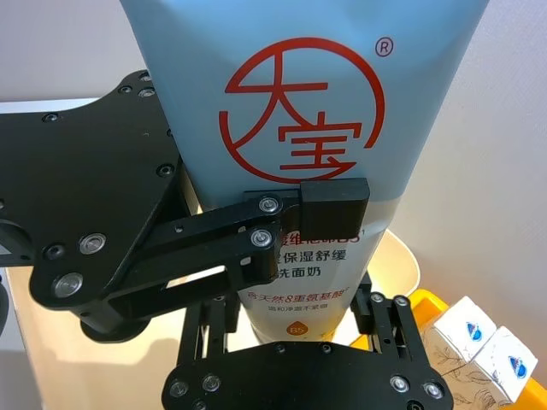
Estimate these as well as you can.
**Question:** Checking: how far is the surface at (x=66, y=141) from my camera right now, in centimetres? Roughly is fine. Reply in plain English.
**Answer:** The surface at (x=66, y=141) lies at roughly 9 cm from the camera.

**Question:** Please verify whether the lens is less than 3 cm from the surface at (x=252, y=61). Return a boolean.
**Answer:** false

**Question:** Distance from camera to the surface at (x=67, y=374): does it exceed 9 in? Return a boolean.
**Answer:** true

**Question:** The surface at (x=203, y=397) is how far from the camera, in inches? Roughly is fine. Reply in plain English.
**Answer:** In this image, the depth of the surface at (x=203, y=397) is roughly 4 in.

